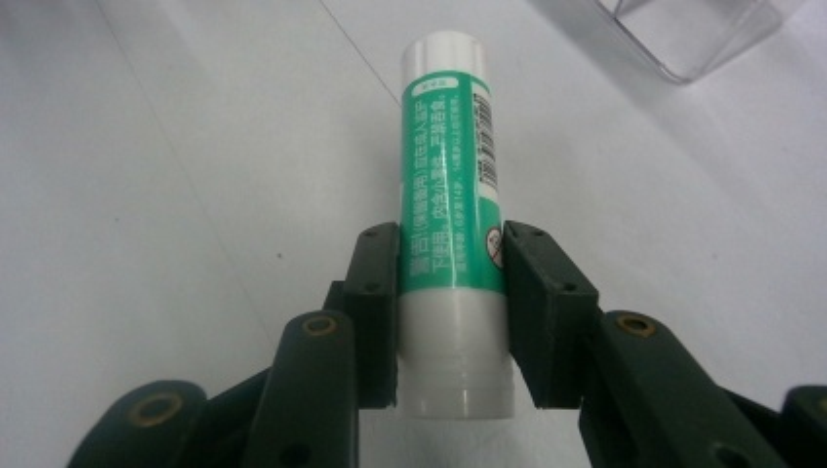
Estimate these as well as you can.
- How far does the glue stick seen at (455, 361) extend at its longest (millimeters)? No need to be exact. Just the number.
= 83
- What's the minimum gripper opening that fits around the glue stick seen at (455, 361) (millimeters)? No need to be exact. Just the number.
= 21
- What depth does the camera see the glue stick seen at (455, 361) at (millimeters)? No need to be exact. Just the number.
= 80
